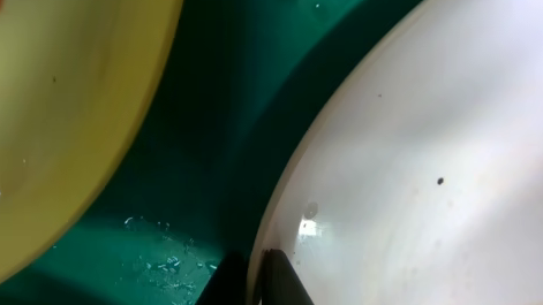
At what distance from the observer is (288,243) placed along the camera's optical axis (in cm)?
9.9

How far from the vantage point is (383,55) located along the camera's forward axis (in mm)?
85

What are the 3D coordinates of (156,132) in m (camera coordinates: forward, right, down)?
(0.086, -0.027, -0.005)

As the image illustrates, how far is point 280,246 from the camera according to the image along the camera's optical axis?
9.9 cm

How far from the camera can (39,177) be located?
0.080 m

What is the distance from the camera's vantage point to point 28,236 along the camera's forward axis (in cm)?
7.5

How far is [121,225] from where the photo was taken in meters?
0.093

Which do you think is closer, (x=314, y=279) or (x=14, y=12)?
(x=14, y=12)

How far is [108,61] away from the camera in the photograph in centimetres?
7.4

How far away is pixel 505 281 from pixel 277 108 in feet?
0.296

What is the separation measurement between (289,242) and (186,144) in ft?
0.121

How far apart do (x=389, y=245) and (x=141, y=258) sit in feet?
0.217

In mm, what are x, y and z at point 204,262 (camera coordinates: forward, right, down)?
(101, -18, 30)

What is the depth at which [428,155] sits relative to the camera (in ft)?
0.315

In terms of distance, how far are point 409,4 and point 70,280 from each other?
10.7cm

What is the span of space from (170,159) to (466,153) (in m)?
0.075

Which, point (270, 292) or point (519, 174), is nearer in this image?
point (270, 292)

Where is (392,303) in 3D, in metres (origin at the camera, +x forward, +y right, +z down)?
(0.112, 0.035, 0.044)

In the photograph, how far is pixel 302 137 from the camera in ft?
0.294

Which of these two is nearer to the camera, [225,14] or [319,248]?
[225,14]
